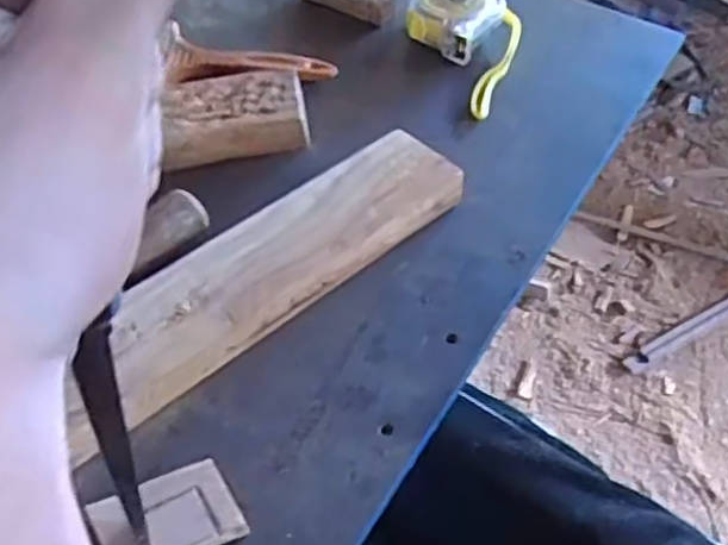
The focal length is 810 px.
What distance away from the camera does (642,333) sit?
4.579 ft

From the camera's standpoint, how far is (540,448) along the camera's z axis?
1.846ft

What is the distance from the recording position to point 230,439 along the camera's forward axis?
0.41m

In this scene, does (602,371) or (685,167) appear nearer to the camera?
(602,371)

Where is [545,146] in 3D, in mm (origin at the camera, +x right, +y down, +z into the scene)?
(127, -87, 566)

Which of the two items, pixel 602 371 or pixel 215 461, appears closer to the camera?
pixel 215 461

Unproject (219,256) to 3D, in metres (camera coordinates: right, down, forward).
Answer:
(-0.079, -0.008, 0.461)

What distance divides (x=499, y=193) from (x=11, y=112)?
0.40 m

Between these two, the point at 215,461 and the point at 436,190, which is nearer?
the point at 215,461

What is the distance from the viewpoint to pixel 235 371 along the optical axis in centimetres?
43.7

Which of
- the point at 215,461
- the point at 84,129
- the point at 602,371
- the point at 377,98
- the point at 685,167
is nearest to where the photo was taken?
the point at 84,129

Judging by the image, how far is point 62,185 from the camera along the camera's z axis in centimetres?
16.1

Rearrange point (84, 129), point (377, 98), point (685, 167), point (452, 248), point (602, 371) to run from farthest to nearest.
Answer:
point (685, 167)
point (602, 371)
point (377, 98)
point (452, 248)
point (84, 129)

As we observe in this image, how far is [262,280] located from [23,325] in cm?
27.2

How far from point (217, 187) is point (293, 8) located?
0.679ft

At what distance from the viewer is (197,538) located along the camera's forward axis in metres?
0.37

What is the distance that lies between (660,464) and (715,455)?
0.310 ft

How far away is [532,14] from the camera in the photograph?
2.157 feet

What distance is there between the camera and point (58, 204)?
0.16m

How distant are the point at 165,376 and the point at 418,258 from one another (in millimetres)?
167

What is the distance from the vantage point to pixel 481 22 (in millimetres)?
630

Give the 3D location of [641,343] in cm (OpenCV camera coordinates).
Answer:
(48.7, 12.5, 137.8)

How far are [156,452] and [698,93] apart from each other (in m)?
1.77
